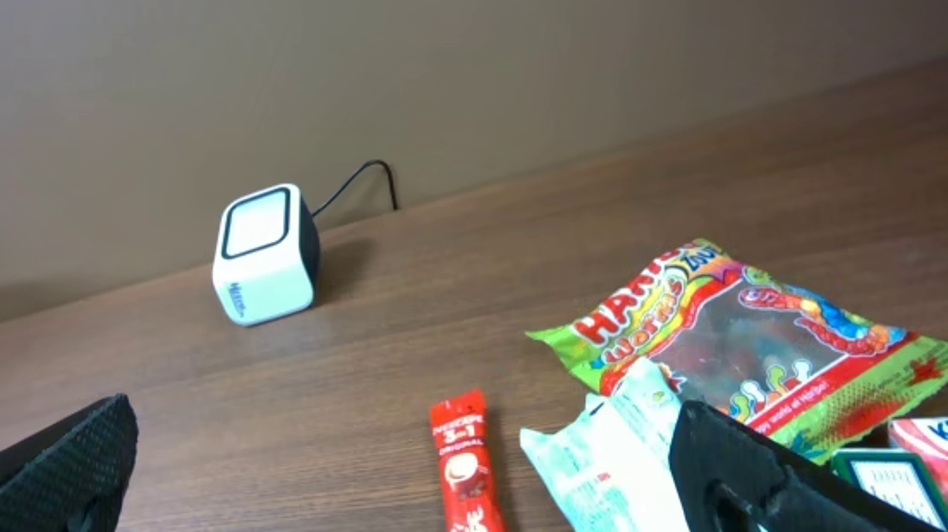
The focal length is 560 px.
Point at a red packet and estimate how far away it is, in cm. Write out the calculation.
Location: (461, 412)
Edge pixels: (441, 467), (490, 460)
Size in the image = sqrt((490 - 441)**2 + (467 - 460)**2) = 49 px
Real size ~ 2.6 cm
Depth = focal length * real size / size in the image = 560 * 2.6 / 49 = 29.7 cm
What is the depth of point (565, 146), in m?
0.604
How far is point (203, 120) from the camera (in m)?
0.625
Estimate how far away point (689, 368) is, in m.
0.282
